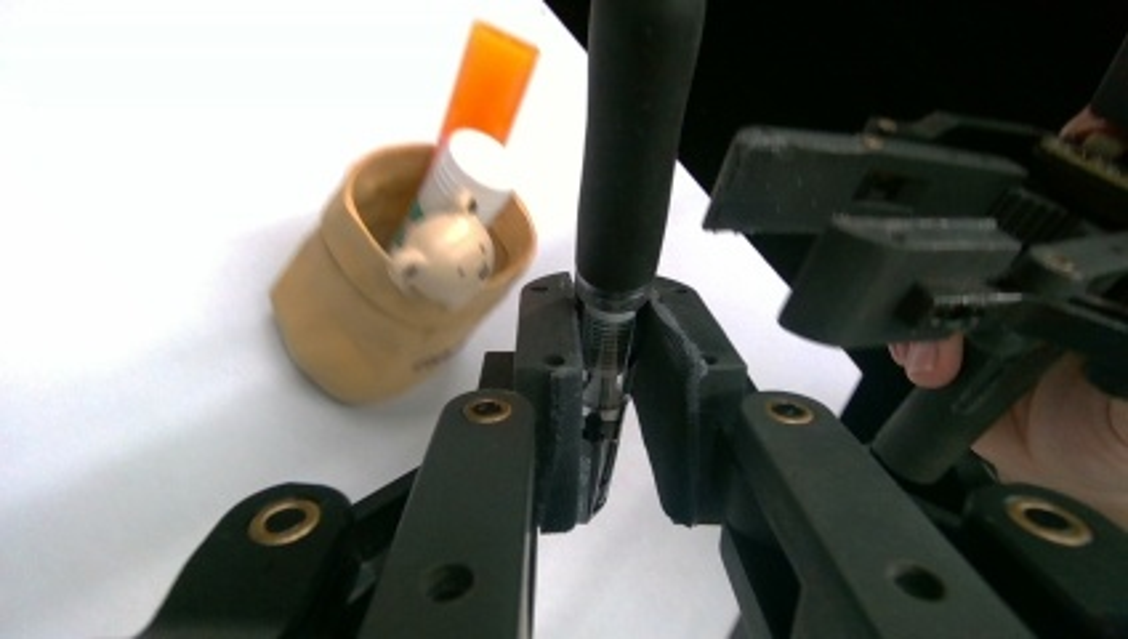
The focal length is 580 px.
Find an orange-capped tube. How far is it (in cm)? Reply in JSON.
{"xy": [498, 57], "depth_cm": 19.2}
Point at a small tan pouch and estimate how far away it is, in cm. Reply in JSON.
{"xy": [371, 336], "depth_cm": 19.9}
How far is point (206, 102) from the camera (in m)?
0.271
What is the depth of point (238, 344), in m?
0.220
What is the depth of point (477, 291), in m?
0.180
